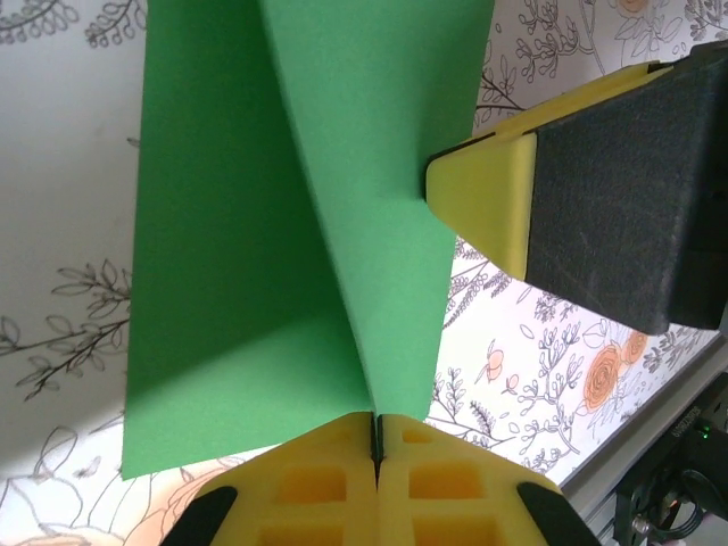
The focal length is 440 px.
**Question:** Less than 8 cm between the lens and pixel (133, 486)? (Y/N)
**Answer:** N

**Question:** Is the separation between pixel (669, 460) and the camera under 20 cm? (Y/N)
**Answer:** N

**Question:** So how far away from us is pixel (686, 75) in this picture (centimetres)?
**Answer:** The depth of pixel (686, 75) is 8 cm.

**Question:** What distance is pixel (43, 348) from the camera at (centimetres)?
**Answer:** Seen from the camera, pixel (43, 348) lies at a depth of 9 cm.

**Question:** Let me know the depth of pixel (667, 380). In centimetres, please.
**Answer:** The estimated depth of pixel (667, 380) from the camera is 32 cm.

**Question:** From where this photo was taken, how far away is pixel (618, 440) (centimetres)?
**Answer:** Judging by eye, pixel (618, 440) is 29 cm from the camera.

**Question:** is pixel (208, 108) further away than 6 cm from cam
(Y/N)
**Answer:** Y

